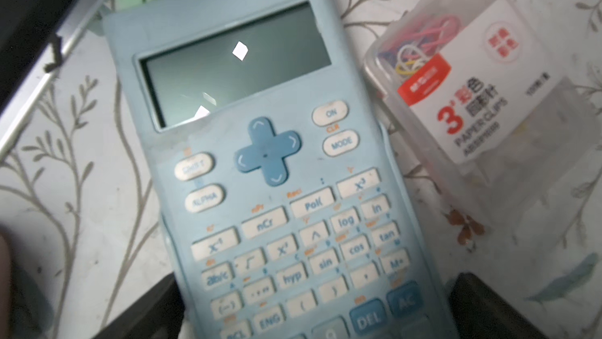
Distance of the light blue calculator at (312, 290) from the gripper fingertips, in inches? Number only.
0.4
